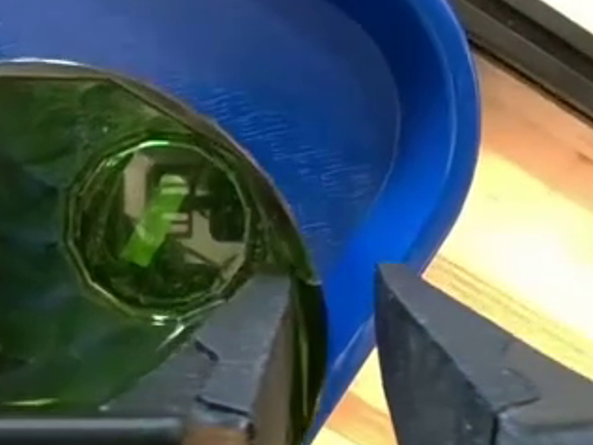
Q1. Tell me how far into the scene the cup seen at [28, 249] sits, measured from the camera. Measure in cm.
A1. Around 13.2 cm.

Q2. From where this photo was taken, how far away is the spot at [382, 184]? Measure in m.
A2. Around 0.209 m.

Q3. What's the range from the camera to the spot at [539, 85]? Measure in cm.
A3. Around 20.3 cm.

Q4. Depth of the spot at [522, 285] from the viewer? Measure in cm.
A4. Around 22.0 cm.

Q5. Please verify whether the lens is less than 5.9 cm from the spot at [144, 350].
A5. No.

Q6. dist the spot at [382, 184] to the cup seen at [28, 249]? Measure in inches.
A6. Around 4.7 in.

